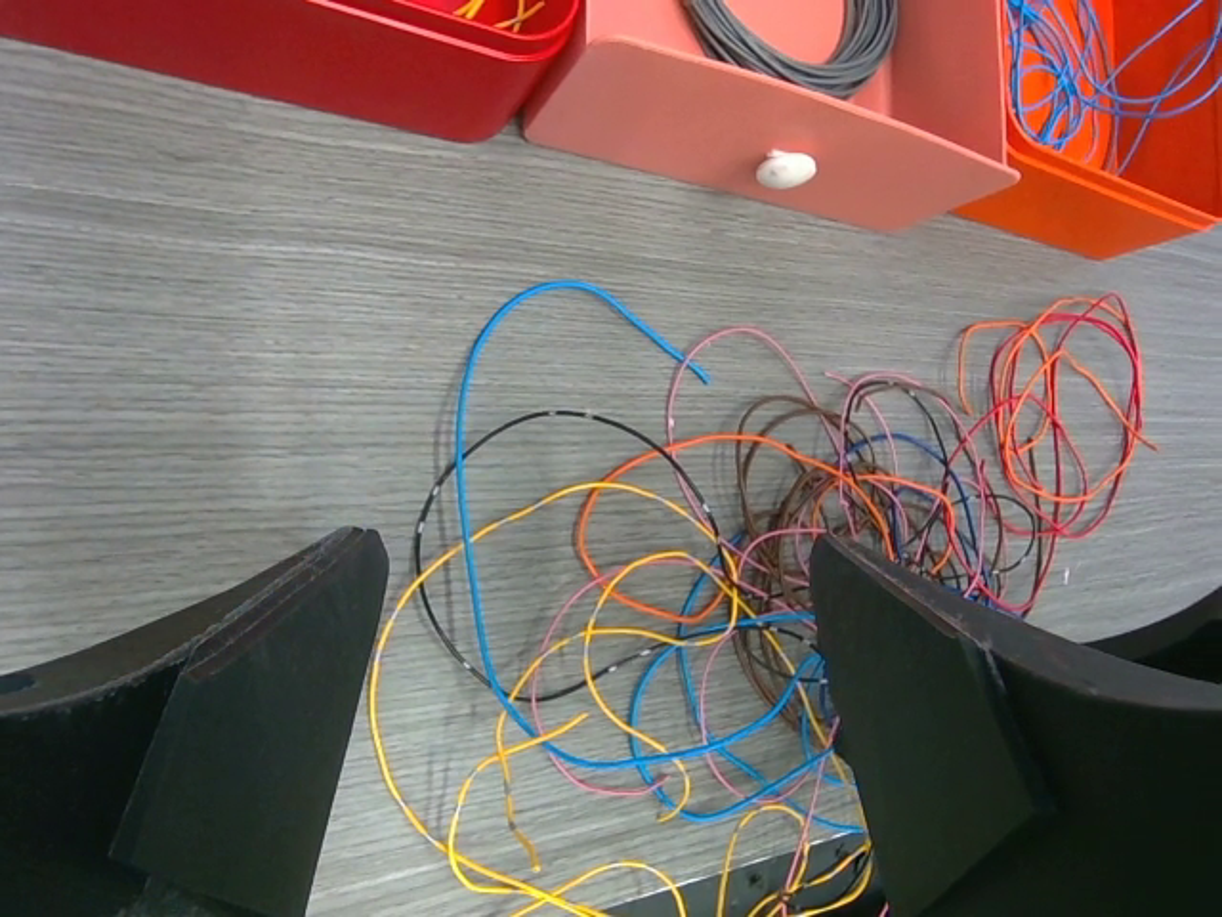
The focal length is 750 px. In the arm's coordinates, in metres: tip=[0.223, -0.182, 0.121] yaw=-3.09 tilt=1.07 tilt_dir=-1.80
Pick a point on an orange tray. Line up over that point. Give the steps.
Orange tray: at (1079, 209)
Going straight down, the gripper lands at: (447, 555)
Error right in the picture ≈ 0.289 m
Error up in the picture ≈ 0.164 m
Picture right, in the arm's axes = (cos(yaw), sin(yaw)) = (cos(-3.09), sin(-3.09)) = (-0.999, -0.052)
Picture up, in the arm's axes = (-sin(yaw), cos(yaw)) = (0.052, -0.999)
Move = error right · picture right + error up · picture up = 0.289 · (-0.999, -0.052) + 0.164 · (0.052, -0.999) = (-0.280, -0.179) m
New position = tip + move = (0.223, -0.182) + (-0.280, -0.179) = (-0.057, -0.361) m
Length of the move = √((-0.280)² + (-0.179)²) = 0.332 m
Lined up already (within 0.02 m)? 0.332 ≥ 0.02, so no
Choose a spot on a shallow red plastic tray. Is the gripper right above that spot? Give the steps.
Shallow red plastic tray: at (405, 65)
Going straight down, the gripper lands at: (447, 555)
Error right in the picture ≈ -0.028 m
Error up in the picture ≈ 0.139 m
Picture right, in the arm's axes = (cos(yaw), sin(yaw)) = (cos(-3.09), sin(-3.09)) = (-0.999, -0.052)
Picture up, in the arm's axes = (-sin(yaw), cos(yaw)) = (0.052, -0.999)
Move = error right · picture right + error up · picture up = -0.028 · (-0.999, -0.052) + 0.139 · (0.052, -0.999) = (0.035, -0.137) m
New position = tip + move = (0.223, -0.182) + (0.035, -0.137) = (0.258, -0.319) m
Length of the move = √(0.035² + (-0.137)²) = 0.141 m
Lined up (within 0.02 m)? 0.141 ≥ 0.02, so no
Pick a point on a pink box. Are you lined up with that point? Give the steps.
Pink box: at (634, 96)
Going straight down, the gripper lands at: (447, 555)
Error right in the picture ≈ 0.041 m
Error up in the picture ≈ 0.144 m
Picture right, in the arm's axes = (cos(yaw), sin(yaw)) = (cos(-3.09), sin(-3.09)) = (-0.999, -0.052)
Picture up, in the arm's axes = (-sin(yaw), cos(yaw)) = (0.052, -0.999)
Move = error right · picture right + error up · picture up = 0.041 · (-0.999, -0.052) + 0.144 · (0.052, -0.999) = (-0.033, -0.146) m
New position = tip + move = (0.223, -0.182) + (-0.033, -0.146) = (0.190, -0.328) m
Length of the move = √((-0.033)² + (-0.146)²) = 0.150 m
Lined up (within 0.02 m)? 0.150 ≥ 0.02, so no
